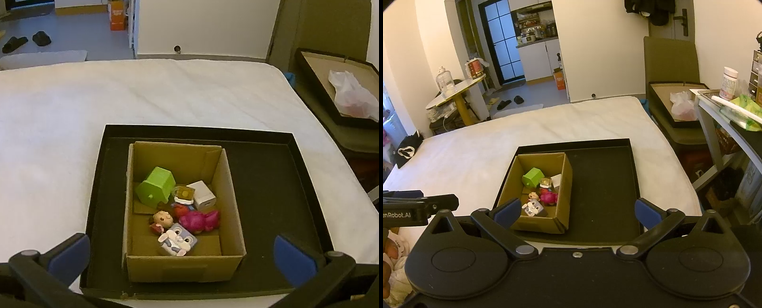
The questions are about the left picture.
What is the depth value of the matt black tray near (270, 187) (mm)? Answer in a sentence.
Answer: In camera coordinates, the matt black tray near (270, 187) has a depth of 567 mm.
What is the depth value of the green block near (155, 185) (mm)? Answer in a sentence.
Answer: In camera coordinates, the green block near (155, 185) has a depth of 463 mm.
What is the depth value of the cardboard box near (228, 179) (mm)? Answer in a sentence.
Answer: In camera coordinates, the cardboard box near (228, 179) has a depth of 450 mm.
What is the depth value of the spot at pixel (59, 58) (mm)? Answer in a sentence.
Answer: In camera coordinates, the spot at pixel (59, 58) has a depth of 1847 mm.
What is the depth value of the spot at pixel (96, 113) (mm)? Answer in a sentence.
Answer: In camera coordinates, the spot at pixel (96, 113) has a depth of 686 mm.
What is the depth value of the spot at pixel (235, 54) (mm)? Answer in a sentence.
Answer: In camera coordinates, the spot at pixel (235, 54) has a depth of 2002 mm.
